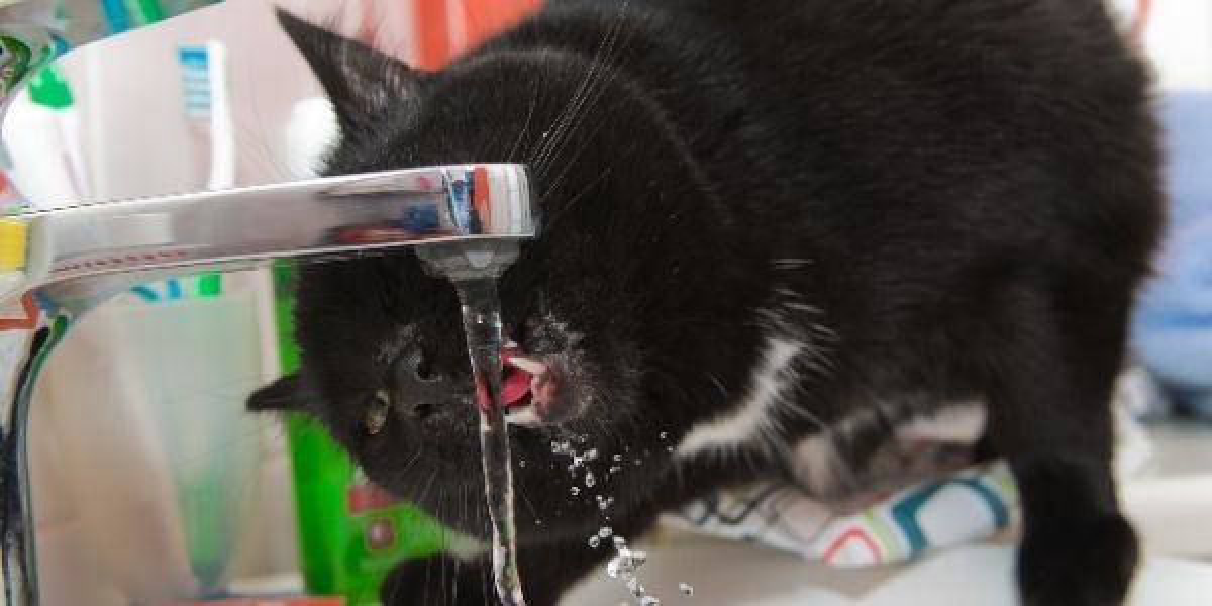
What's the z-distance of the spot at pixel (661, 65) from the camera? No need to be exact. -> Roughly 617 millimetres from the viewpoint.
Is the toothbrush at pixel (221, 126) less than 2000 millimetres away from where the picture was taken? (Y/N) -> Y.
At what distance from the camera does the spot at pixel (1160, 328) appear? No need to be exact. -> 792 millimetres or so.
Q: distance between the toothbrush at pixel (221, 126) and the spot at pixel (1160, 328)? No need to be exact. -> roughly 404 millimetres
how far away is the spot at pixel (1039, 81) from the camera in this shot
No need to be exact. -> 628 millimetres.
